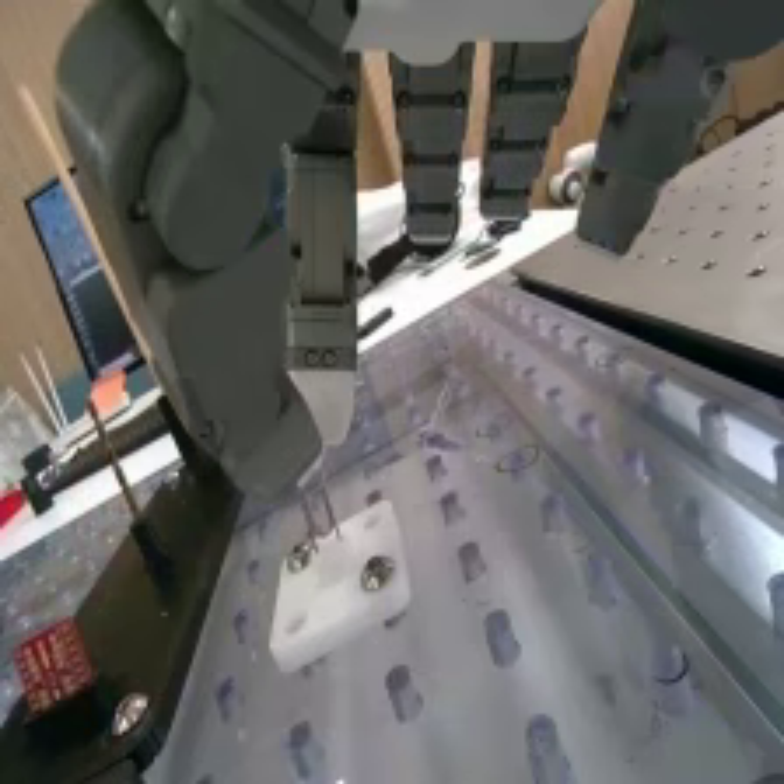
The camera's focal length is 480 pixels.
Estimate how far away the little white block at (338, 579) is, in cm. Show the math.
Real span ≈ 4.0 cm
Endpoints: (274, 616), (402, 544)
Span in the image = √((402 - 274)² + (616 - 544)²) = 147 px
Distance from the camera = focal length · real span / span in the image = 480 · 4.0 / 147 = 13.1 cm
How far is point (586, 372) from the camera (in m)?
0.18
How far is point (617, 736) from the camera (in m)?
0.08
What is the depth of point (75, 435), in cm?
122.0
